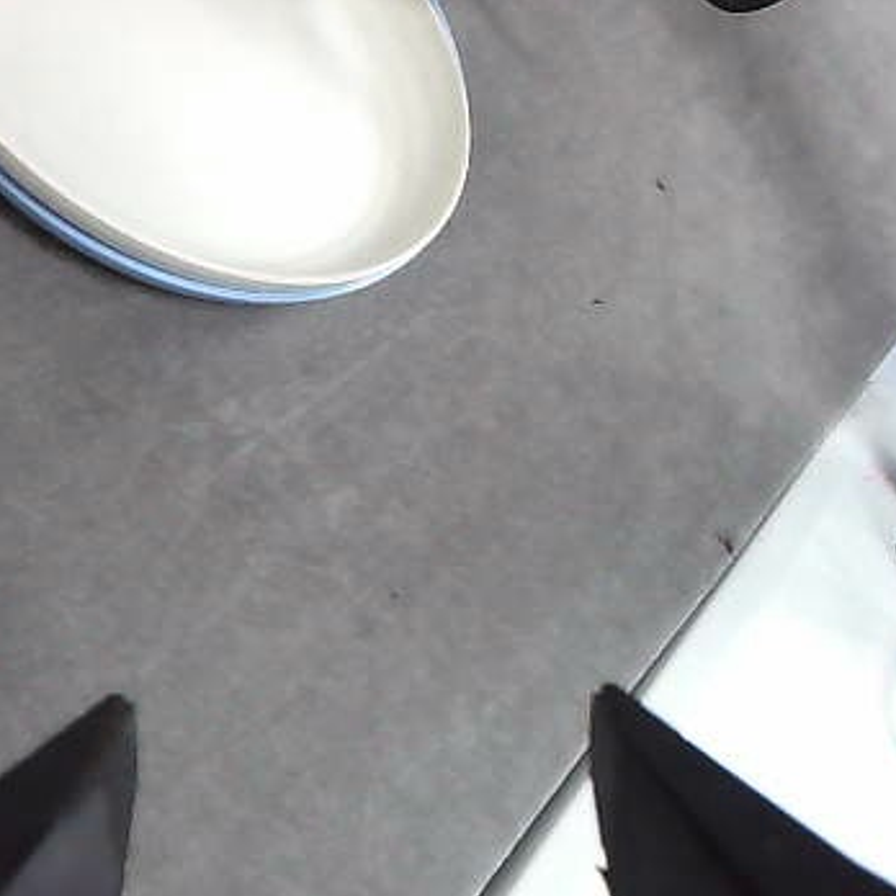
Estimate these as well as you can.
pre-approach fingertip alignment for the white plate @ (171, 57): 67 millimeters to the left, then 55 millimeters up.
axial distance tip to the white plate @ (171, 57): 309 millimeters.
